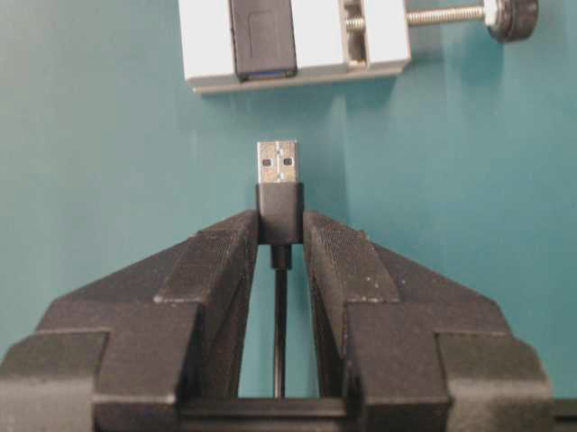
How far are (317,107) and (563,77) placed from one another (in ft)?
0.13

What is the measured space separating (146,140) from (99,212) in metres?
0.01

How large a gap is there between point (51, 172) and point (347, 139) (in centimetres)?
4.9

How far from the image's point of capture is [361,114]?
94 mm

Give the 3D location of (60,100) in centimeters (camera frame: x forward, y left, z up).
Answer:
(9.8, 3.7, 2.1)

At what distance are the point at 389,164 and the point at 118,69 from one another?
4.7 cm

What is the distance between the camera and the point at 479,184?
9.3cm

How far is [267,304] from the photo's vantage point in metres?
0.10

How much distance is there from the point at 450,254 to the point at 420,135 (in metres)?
0.02

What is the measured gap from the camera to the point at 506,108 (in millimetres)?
92

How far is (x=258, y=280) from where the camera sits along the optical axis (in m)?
0.10

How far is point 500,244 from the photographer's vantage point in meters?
0.09

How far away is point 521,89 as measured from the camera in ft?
0.30

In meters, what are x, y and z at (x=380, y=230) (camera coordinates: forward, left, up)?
(0.094, -0.015, -0.001)

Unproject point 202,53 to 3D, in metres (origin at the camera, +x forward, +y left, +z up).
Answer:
(0.087, 0.012, 0.025)

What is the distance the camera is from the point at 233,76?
0.09 m

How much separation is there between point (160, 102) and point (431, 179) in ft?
0.15

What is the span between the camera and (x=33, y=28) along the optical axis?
9.9 centimetres
